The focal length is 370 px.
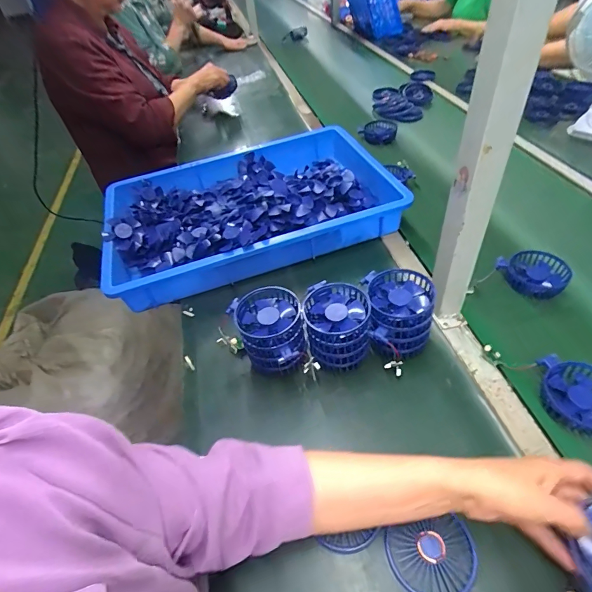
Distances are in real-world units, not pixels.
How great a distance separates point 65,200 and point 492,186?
1619mm

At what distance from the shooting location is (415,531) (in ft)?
1.284

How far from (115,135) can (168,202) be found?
1.717ft

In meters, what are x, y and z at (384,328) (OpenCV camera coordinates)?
(0.116, 0.042, 0.488)

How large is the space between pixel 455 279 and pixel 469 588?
35.1 centimetres

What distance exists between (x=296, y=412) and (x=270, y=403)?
42 millimetres

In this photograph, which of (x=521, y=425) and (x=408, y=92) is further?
(x=408, y=92)

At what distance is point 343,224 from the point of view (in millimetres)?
648

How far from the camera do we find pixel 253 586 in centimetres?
37.6

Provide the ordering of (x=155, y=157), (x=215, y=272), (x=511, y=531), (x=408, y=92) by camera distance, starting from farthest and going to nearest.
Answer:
(x=155, y=157) → (x=408, y=92) → (x=215, y=272) → (x=511, y=531)

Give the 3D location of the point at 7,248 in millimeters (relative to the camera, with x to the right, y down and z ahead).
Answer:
(-1361, -223, 1761)

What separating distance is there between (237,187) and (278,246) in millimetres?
306

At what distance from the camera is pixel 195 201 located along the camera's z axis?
31.88 inches

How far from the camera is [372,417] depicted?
520mm

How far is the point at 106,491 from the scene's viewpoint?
9.35 inches

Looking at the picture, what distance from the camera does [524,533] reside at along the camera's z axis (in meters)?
0.361

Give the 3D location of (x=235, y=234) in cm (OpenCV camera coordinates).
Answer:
(-10.4, -10.6, 64.8)

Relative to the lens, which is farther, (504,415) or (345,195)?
(345,195)

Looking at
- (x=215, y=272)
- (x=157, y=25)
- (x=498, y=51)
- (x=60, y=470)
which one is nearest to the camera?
(x=60, y=470)

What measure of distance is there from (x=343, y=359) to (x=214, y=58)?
65.54 inches

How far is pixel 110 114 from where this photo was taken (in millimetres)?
1083

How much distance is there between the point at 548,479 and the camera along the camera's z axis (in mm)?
334
